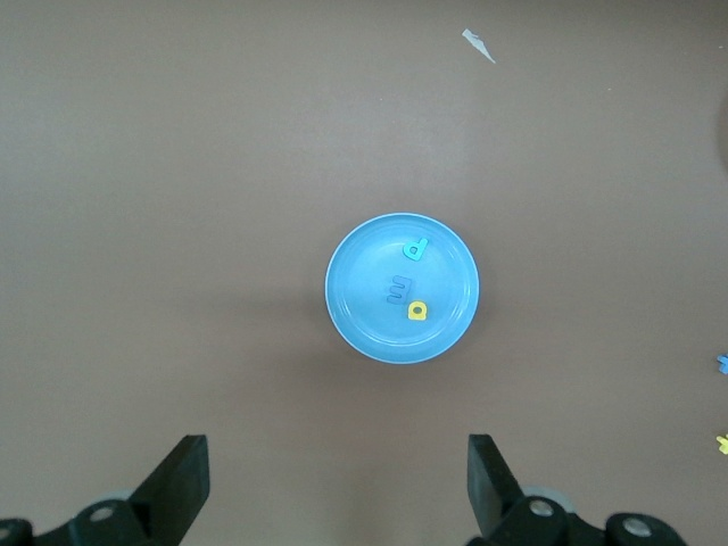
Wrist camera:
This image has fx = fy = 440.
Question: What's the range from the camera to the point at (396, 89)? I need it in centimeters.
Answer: About 55.4 centimeters.

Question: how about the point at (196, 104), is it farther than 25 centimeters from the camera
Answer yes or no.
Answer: Yes.

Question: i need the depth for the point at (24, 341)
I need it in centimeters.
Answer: About 61.8 centimeters.

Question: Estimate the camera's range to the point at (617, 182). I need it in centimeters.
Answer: About 56.4 centimeters.

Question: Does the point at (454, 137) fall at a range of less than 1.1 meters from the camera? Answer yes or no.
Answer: Yes.

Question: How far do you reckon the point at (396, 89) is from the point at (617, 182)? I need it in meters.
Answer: About 0.308 meters.

